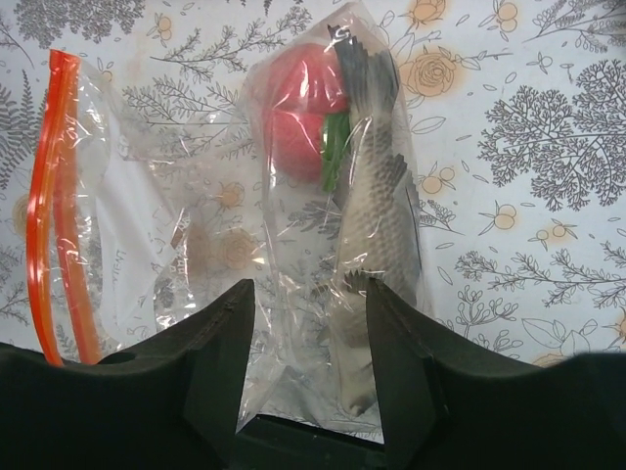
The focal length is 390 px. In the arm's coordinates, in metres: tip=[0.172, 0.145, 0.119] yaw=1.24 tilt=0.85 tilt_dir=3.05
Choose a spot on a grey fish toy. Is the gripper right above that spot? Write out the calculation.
Grey fish toy: pixel (377, 247)
Where the gripper would land: (332, 274)
Gap right in the picture ≈ 0.022 m
Gap up in the picture ≈ 0.014 m
Picture right, in the arm's axes = (cos(yaw), sin(yaw)) = (cos(1.24), sin(1.24)) = (0.325, 0.946)
Picture up, in the arm's axes = (-sin(yaw), cos(yaw)) = (-0.946, 0.325)
Move = gap right × picture right + gap up × picture up = 0.022 × (0.325, 0.946) + 0.014 × (-0.946, 0.325) = (-0.006, 0.025) m
New position = tip + move = (0.172, 0.145) + (-0.006, 0.025) = (0.166, 0.170) m
Distance to move = √((-0.006)² + 0.025²) = 0.026 m
Lined up (within 0.02 m)? 0.026 ≥ 0.02, so no
